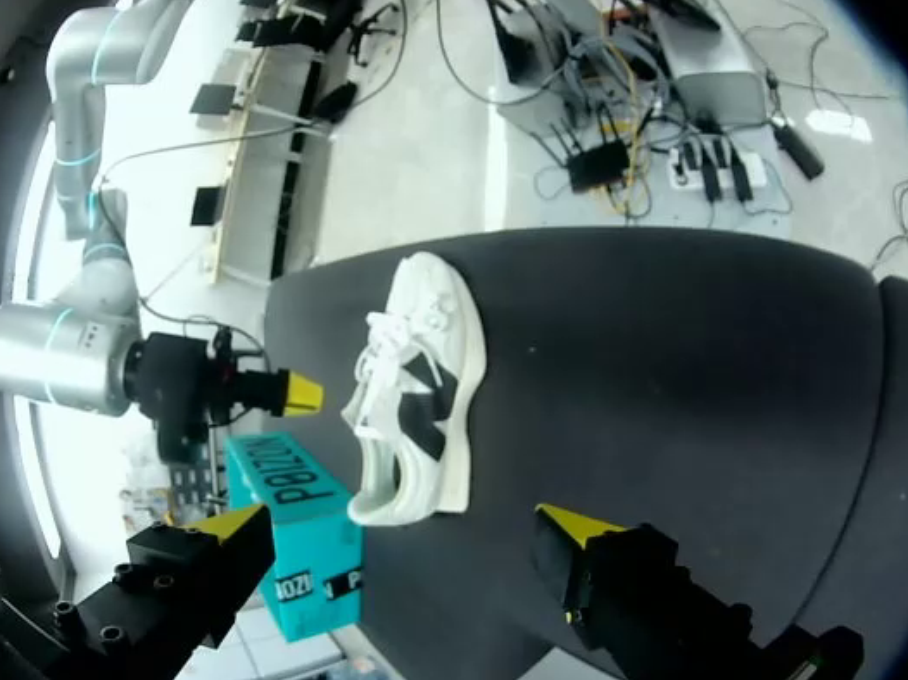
<question>If you read the photo like a line of English text, does the shoebox seen at 311,582 come after or before the middle?</question>
<answer>before</answer>
<question>If the image were displayed upside down on a monitor, which of the shoebox seen at 311,582 or the shoe seen at 423,358 would a viewer see further down the screen?</question>
<answer>the shoe</answer>
<question>If this image were displayed normally, would the shoebox seen at 311,582 show up on the left or right half?</question>
<answer>left</answer>
<question>Does the shoe seen at 423,358 fall short of being as close to the camera as the shoebox seen at 311,582?</question>
<answer>no</answer>
